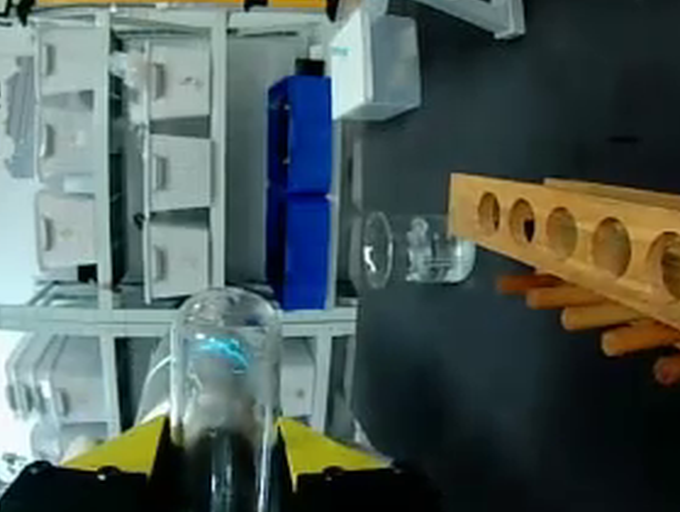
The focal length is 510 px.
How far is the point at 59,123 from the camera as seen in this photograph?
1605 mm

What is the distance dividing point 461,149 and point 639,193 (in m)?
0.242

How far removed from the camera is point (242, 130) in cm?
227.2

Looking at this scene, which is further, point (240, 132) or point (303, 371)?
point (240, 132)

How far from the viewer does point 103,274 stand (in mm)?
1717

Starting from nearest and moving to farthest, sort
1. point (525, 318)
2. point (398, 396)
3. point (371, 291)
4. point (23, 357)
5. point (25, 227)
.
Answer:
point (525, 318)
point (398, 396)
point (371, 291)
point (23, 357)
point (25, 227)

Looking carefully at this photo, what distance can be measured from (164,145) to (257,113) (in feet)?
2.423

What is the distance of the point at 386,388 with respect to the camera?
0.654 meters

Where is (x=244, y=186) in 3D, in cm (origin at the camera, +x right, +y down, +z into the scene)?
(-43.5, -32.2, 233.0)

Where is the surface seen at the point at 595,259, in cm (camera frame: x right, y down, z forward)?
(9.7, 0.2, 17.7)

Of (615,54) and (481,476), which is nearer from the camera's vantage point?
(615,54)

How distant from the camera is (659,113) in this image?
22.4 cm

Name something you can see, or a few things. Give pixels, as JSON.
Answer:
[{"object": "beaker", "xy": [410, 245]}]

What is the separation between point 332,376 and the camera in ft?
7.583

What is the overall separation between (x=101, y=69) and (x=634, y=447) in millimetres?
1823

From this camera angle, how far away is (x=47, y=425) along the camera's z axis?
72.12 inches

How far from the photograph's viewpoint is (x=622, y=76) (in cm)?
24.7

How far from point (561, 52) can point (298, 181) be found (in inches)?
58.97
